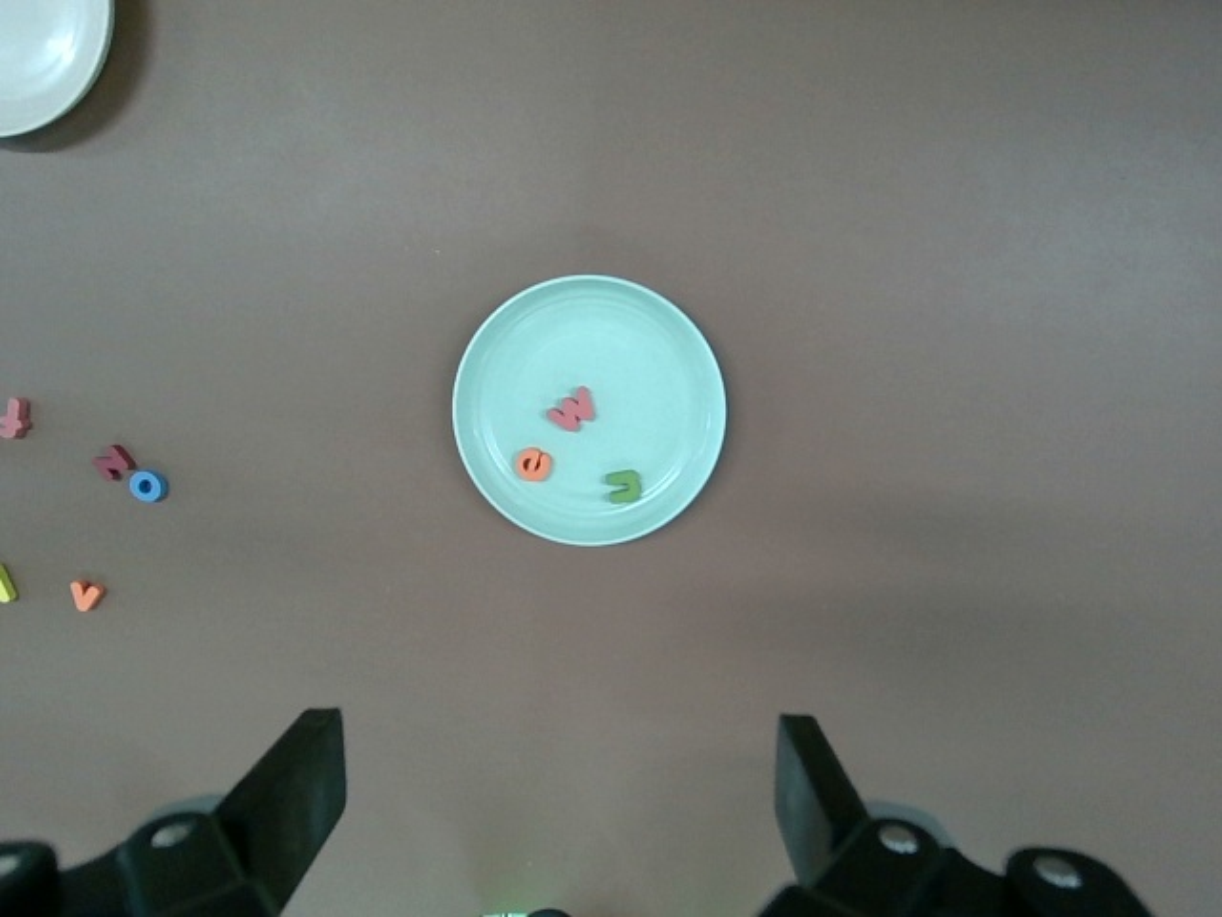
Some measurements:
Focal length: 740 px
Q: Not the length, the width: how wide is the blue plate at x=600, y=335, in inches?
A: approximately 7.8 in
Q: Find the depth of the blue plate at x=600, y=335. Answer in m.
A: approximately 0.547 m
